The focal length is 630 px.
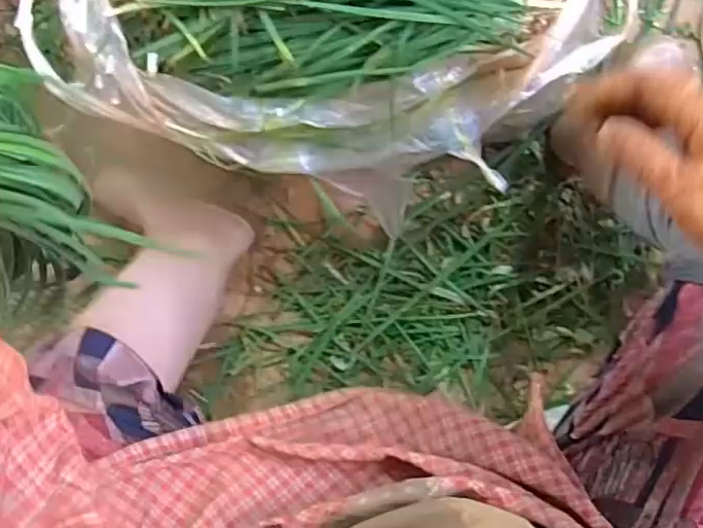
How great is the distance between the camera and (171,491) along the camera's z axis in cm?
44.9

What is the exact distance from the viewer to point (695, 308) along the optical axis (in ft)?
1.340

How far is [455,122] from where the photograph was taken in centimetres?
58.4

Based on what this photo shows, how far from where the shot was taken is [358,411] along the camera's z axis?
20.69 inches

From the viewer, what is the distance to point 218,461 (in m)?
0.468

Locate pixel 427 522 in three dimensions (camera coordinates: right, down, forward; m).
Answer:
(0.053, 0.160, 0.373)

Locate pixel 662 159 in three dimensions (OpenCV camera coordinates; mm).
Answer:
(141, -45, 256)

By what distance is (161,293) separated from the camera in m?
0.666

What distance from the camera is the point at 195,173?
35.12 inches

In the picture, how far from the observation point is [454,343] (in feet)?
2.657

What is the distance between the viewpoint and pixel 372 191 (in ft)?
2.463
